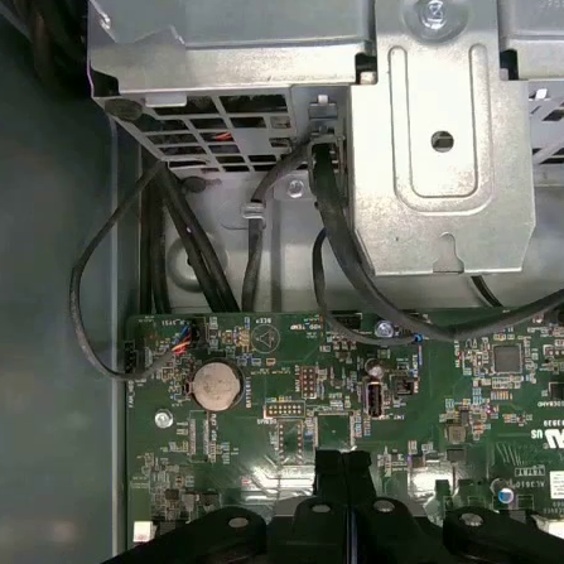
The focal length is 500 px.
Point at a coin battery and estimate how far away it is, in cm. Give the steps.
Location: (216, 381)
Edge pixels: (199, 369), (233, 403)
Size in pixels = √((233 − 199)² + (403 − 369)²) = 48 px
Physical size ≈ 2.0 cm
Distance from the camera = focal length × physical size / size in pixels = 500 × 2.0 / 48 = 20.8 cm
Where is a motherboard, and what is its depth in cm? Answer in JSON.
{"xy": [290, 410], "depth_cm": 21.2}
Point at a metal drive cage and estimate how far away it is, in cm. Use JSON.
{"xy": [438, 120], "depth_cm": 13.5}
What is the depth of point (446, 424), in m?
0.21
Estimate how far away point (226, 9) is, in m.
0.14
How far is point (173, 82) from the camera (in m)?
0.14
